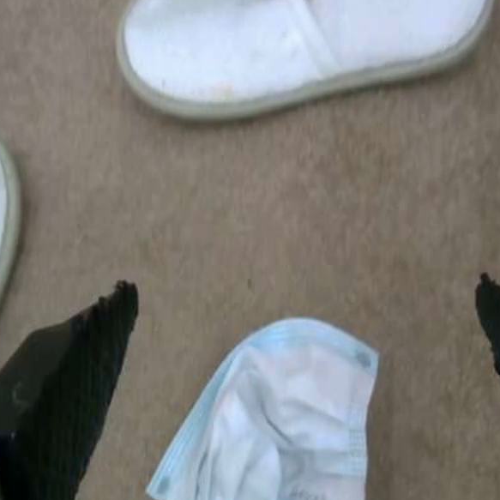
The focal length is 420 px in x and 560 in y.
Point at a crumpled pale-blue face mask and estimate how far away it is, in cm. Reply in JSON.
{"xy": [275, 445], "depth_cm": 22.8}
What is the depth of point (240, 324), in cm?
27.6
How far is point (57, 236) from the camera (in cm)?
30.9
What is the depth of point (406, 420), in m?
0.25
